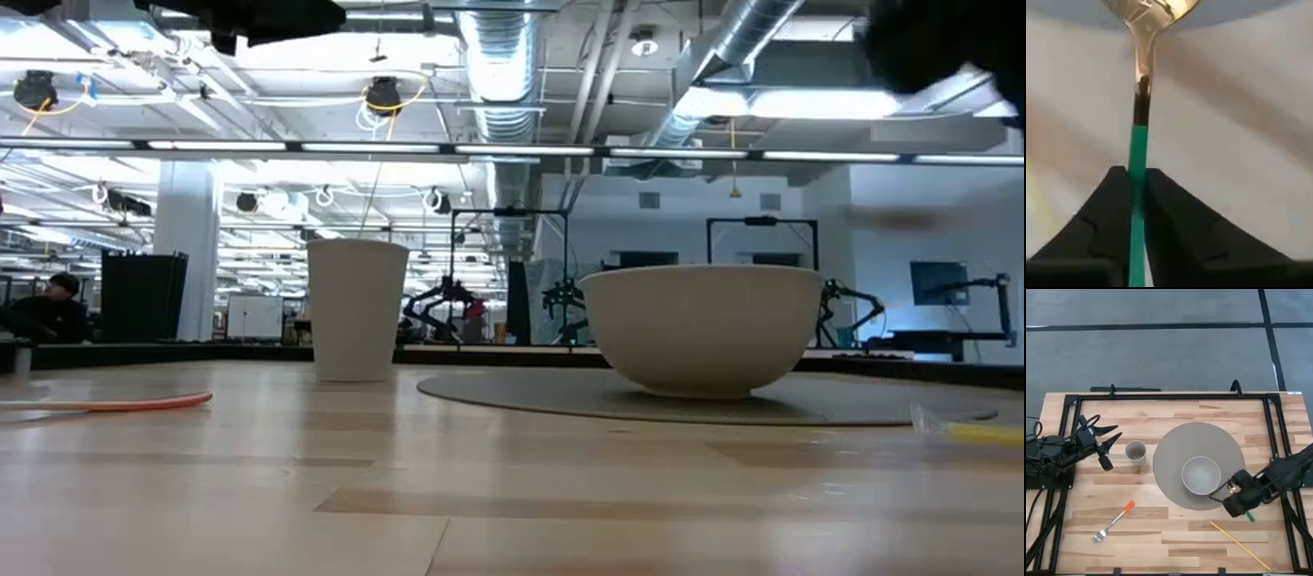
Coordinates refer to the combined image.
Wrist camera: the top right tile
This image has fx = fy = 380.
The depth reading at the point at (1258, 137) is 8.1 in.
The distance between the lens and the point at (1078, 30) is 7.4 in.
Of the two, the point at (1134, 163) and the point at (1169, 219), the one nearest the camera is the point at (1169, 219).
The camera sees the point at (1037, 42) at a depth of 7.5 in.
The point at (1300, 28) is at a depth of 7.3 in.
